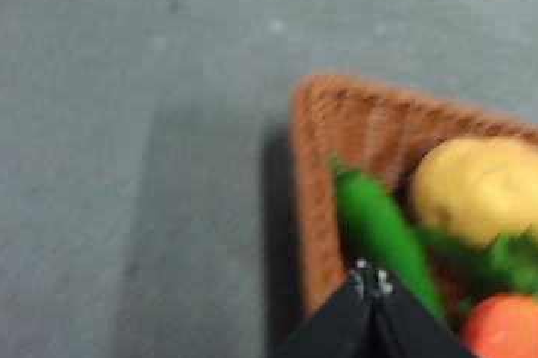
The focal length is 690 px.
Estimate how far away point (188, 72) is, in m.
0.43
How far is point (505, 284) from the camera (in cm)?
32.1
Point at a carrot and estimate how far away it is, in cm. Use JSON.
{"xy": [508, 331], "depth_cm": 28.9}
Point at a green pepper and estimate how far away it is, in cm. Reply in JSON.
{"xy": [377, 232], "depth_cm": 32.0}
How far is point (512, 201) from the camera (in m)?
0.34
